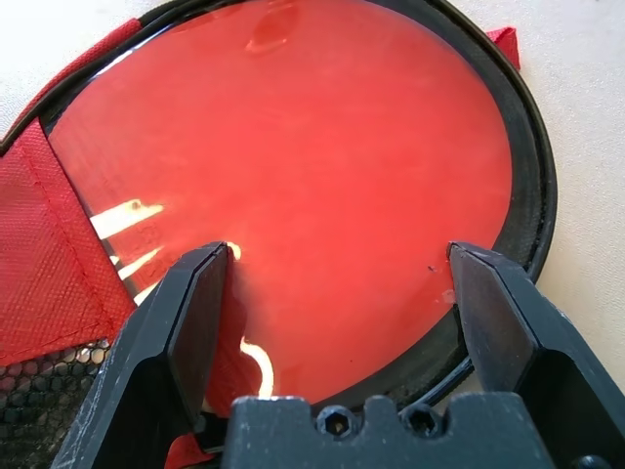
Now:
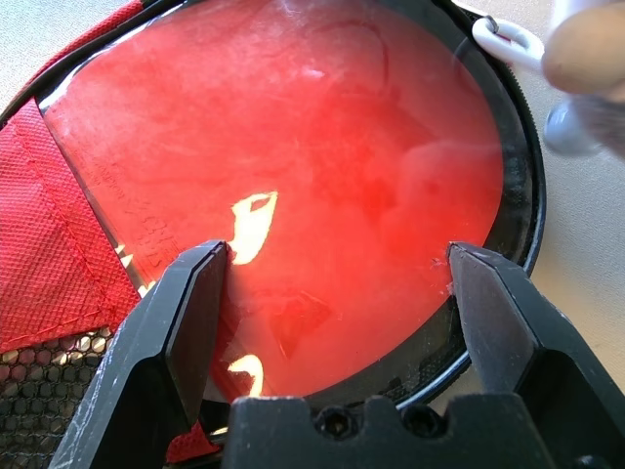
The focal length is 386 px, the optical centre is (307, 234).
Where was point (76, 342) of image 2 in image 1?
[76, 354]
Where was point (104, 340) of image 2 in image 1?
[102, 351]
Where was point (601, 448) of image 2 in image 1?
on the gripper
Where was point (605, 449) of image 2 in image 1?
on the gripper
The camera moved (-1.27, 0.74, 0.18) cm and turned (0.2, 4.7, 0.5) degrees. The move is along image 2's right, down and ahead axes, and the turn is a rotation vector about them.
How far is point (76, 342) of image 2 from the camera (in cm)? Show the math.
Match in image 1: (76, 354)
Lens distortion: small
Without the rotation = (76, 354) rotated by (-0.2, -4.7, -0.5) degrees = (32, 364)
Parallax in x = 32 - 76 = -44 px
Pixels from centre = 32 - 307 = -275 px
Depth = (focal length × move right - pixels from centre × move ahead) / parallax = (386 × (-1.27) - (-275) × 0.18) / (-44) = (-490.22 - (-49.5)) / (-44) = -440.72 / (-44) = 10.0 cm
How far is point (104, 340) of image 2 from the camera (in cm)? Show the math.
Match in image 1: (102, 351)
Lens distortion: small
Without the rotation = (102, 351) rotated by (-0.2, -4.7, -0.5) degrees = (60, 360)
Parallax in x = 60 - 104 = -44 px
Pixels from centre = 60 - 307 = -247 px
Depth = (focal length × move right - pixels from centre × move ahead) / parallax = (386 × (-1.27) - (-247) × 0.18) / (-44) = (-490.22 - (-44.46)) / (-44) = -445.76 / (-44) = 10.1 cm
